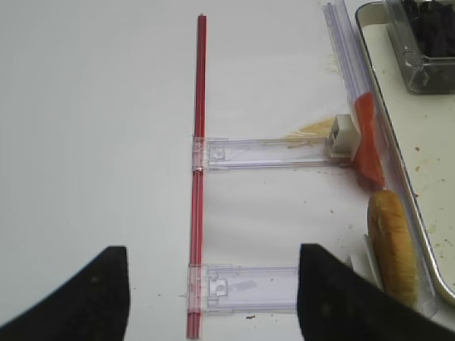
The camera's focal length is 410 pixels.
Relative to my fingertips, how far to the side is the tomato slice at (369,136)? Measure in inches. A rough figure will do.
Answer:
right 5 inches
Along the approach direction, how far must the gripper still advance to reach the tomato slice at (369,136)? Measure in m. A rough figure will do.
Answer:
0.24 metres
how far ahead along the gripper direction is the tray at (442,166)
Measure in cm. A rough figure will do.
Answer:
26 centimetres
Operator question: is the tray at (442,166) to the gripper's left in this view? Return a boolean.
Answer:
false
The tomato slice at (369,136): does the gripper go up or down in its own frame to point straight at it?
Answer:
down
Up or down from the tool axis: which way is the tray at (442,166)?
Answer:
down
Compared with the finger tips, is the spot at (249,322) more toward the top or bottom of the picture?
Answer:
bottom
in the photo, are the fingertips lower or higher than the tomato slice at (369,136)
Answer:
lower
